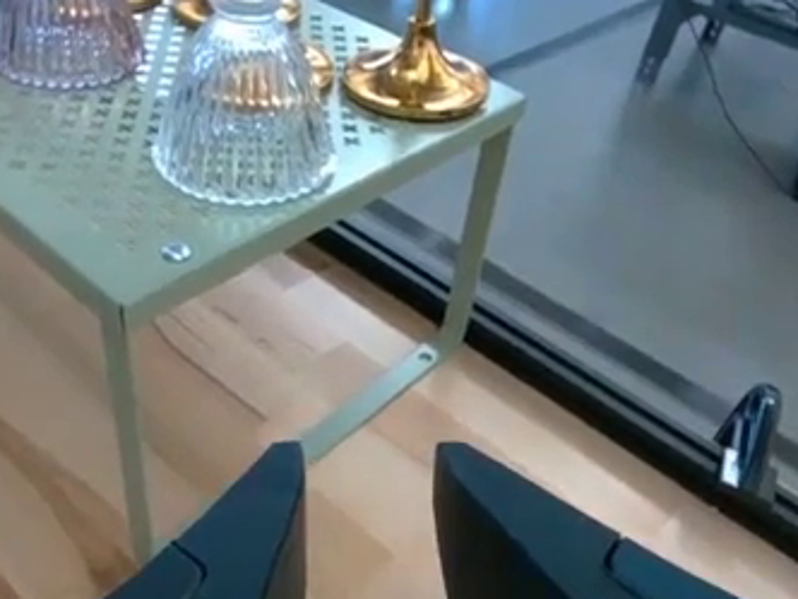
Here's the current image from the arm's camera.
I need to move sideways to line up with the gold holder seen at column 414, row 82, and the move is 3.3 cm to the right.
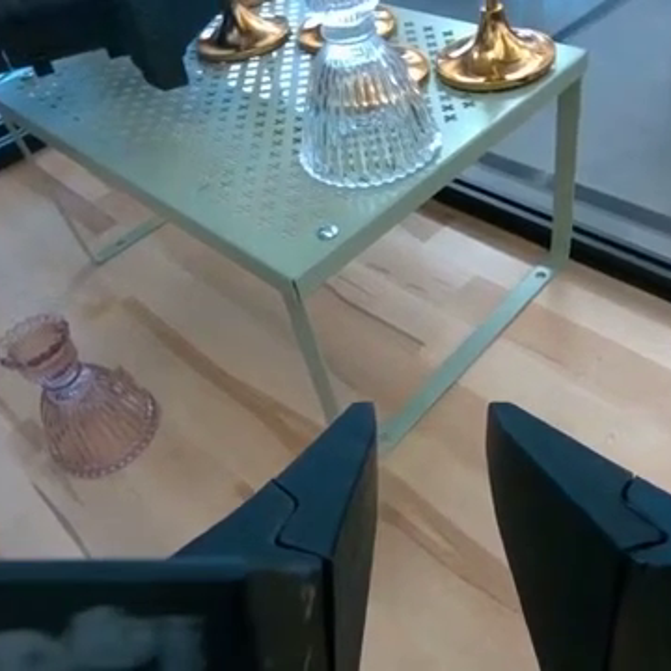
I need to move sideways to line up with the gold holder seen at column 498, row 58, and the move is 4.8 cm to the right.
